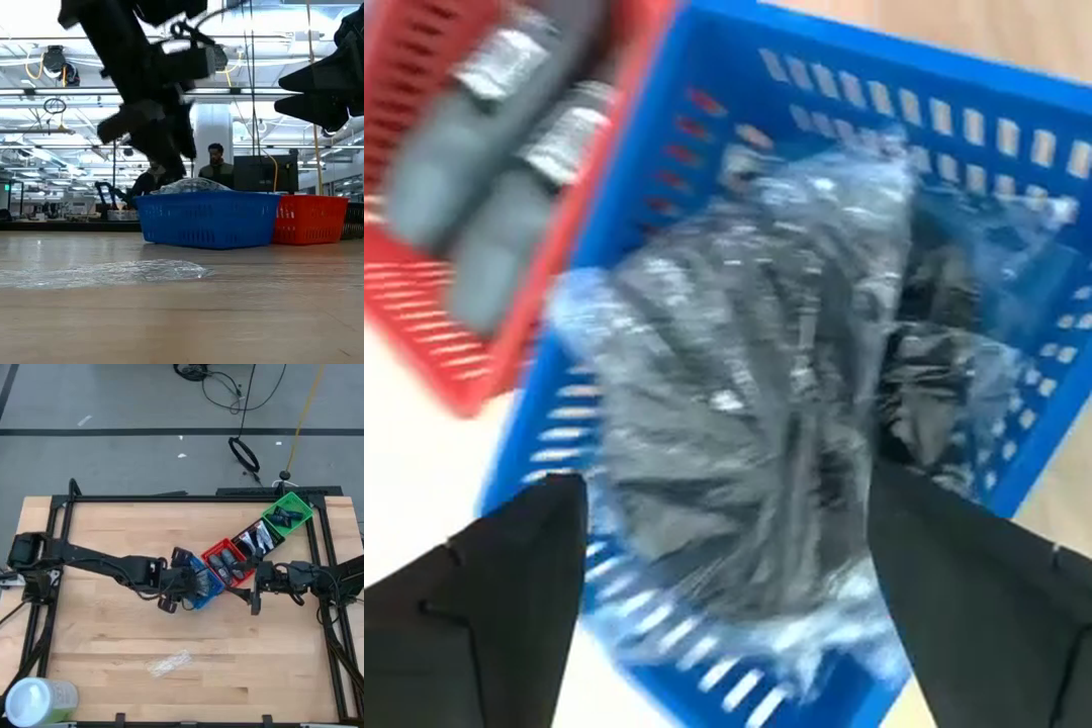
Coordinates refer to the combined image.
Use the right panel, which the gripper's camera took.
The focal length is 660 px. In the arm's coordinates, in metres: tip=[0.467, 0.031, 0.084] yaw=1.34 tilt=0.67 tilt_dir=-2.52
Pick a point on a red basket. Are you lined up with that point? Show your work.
Red basket: pixel (397, 264)
Going straight down, the gripper lands at: (778, 475)
Gap right in the picture ≈ -0.148 m
Gap up in the picture ≈ 0.066 m
Picture right, in the arm's axes = (cos(yaw), sin(yaw)) = (cos(1.34), sin(1.34)) = (0.229, 0.973)
Picture up, in the arm's axes = (-sin(yaw), cos(yaw)) = (-0.973, 0.229)
Move = gap right × picture right + gap up × picture up = -0.148 × (0.229, 0.973) + 0.066 × (-0.973, 0.229) = (-0.098, -0.129) m
Target = tip + move = (0.467, 0.031) + (-0.098, -0.129) = (0.369, -0.098) m
Distance to move = √((-0.098)² + (-0.129)²) = 0.162 m
Lined up (within 0.02 m)? 0.162 ≥ 0.02, so no
